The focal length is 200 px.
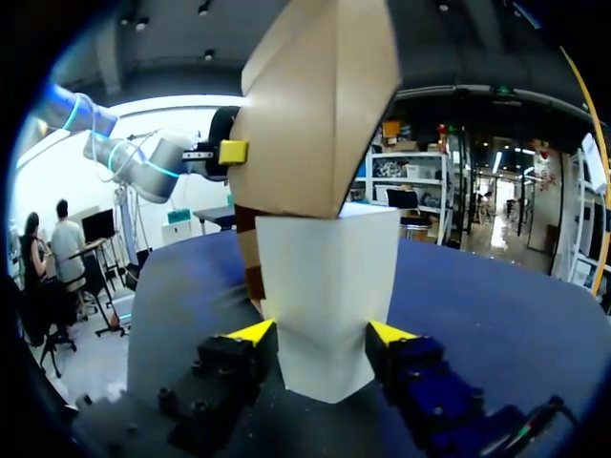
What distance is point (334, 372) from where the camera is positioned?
0.324ft

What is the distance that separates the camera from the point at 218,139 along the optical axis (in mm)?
220

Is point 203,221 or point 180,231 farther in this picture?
point 180,231

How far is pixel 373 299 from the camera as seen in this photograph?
105 millimetres

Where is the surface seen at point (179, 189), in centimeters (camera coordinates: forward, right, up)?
(230.6, -204.8, 81.5)

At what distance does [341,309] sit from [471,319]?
22.1 centimetres

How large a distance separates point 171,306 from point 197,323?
75mm

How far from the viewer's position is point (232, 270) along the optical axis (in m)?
0.371

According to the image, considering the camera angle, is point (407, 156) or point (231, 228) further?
point (407, 156)

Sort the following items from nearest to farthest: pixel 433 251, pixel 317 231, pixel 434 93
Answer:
pixel 317 231, pixel 433 251, pixel 434 93

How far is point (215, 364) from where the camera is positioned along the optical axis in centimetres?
6.2

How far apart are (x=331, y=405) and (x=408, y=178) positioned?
8.885ft

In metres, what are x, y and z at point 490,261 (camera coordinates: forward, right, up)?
(0.366, 0.428, -0.042)

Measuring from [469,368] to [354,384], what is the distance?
0.379 feet

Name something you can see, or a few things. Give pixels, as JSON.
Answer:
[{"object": "brown box", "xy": [320, 106]}]

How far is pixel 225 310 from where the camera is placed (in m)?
0.238

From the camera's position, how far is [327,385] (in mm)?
106

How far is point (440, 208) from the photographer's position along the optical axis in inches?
85.21
